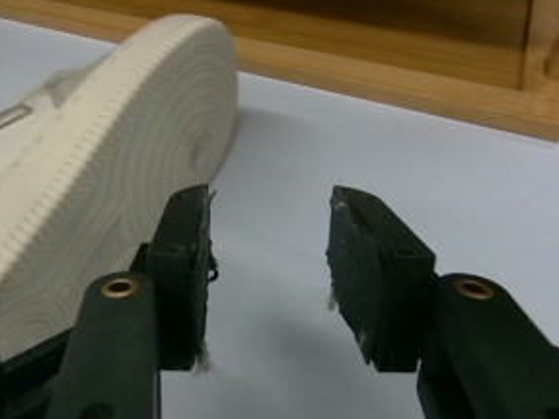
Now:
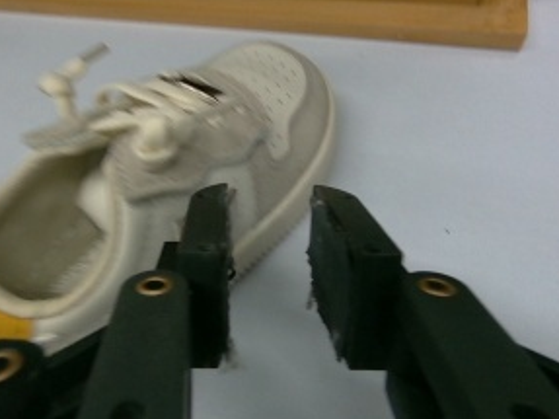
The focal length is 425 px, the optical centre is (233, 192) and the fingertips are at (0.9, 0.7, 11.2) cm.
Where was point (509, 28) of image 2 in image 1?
[551, 118]
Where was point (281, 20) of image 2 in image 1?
[318, 76]
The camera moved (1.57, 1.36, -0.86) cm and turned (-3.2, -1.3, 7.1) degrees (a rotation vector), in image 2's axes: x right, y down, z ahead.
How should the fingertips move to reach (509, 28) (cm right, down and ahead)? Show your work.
Match in image 1: (551, 118)
Lens distortion: small
Without the rotation = (551, 118) rotated by (3.2, 1.3, -7.1) degrees = (557, 51)
Disparity in x = 557 - 509 = 48 px
Pixels from centre = 557 - 233 = 324 px
Depth = (focal length × move right - pixels from centre × move ahead) / disparity = (425 × 1.57 - 324 × (-0.86)) / 48 = (667.25 - (-278.64)) / 48 = 945.89 / 48 = 19.7 cm
Right of the camera ≈ 13.0 cm
Down from the camera ≈ -7.7 cm
Offset = (right, down, depth) - fingertips = (13.0, -7.7, 19.7) - (0.9, 0.7, 11.2) = (12.1, -8.4, 8.5) cm
Between the fingers? no
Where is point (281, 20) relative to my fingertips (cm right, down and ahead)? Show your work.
Match in image 1: (318, 76)
Lens distortion: small
Without the rotation = (318, 76) rotated by (3.2, 1.3, -7.1) degrees = (313, 39)
Disparity in x = 313 - 281 = 32 px
Pixels from centre = 313 - 233 = 80 px
Depth = (focal length × move right - pixels from centre × move ahead) / disparity = (425 × 1.57 - 80 × (-0.86)) / 32 = (667.25 - (-68.8)) / 32 = 736.05 / 32 = 23.0 cm
Right of the camera = (x - centre x) × depth / focal length = (281 - 233) × 23.0 / 425 = 2.6 cm
Down from the camera = (y - centre y) × depth / focal length = (20 - 192) × 23.0 / 425 = -9.3 cm
Offset = (right, down, depth) - fingertips = (2.6, -9.3, 23.0) - (0.9, 0.7, 11.2) = (1.7, -10.0, 11.8) cm
Between the fingers? no
